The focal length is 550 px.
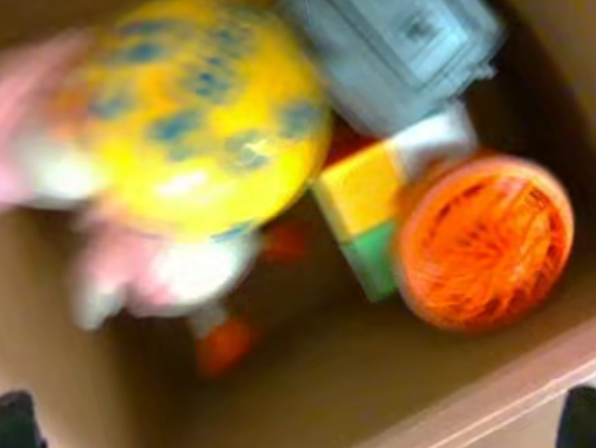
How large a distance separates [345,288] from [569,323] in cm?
10.4

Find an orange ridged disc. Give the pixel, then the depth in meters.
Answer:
[487,240], 0.168 meters

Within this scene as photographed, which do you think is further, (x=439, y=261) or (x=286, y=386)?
(x=286, y=386)

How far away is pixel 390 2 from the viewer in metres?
0.139

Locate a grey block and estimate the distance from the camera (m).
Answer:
(380, 12), 0.139 m

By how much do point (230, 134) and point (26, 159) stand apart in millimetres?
69

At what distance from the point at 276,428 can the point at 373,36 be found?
5.10 inches

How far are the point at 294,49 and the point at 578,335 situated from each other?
0.108m

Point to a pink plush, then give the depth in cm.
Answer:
(0, 147), 16.3 cm

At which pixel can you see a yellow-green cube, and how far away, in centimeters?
(365, 196), 17.7 centimeters

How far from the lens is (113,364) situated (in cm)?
20.0

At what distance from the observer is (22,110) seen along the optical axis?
15.8cm

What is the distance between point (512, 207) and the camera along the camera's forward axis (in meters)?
0.166

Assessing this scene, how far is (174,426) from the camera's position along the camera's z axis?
0.211 m

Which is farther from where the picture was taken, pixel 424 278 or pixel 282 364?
pixel 282 364

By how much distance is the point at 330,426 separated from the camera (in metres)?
0.174

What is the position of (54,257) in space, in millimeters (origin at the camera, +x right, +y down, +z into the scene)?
(-91, 13, 206)

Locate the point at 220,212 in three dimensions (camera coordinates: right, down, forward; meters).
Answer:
(-0.020, -0.003, 0.145)

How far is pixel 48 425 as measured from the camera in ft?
0.484

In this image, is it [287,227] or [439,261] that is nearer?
[439,261]

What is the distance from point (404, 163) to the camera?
17.4 centimetres
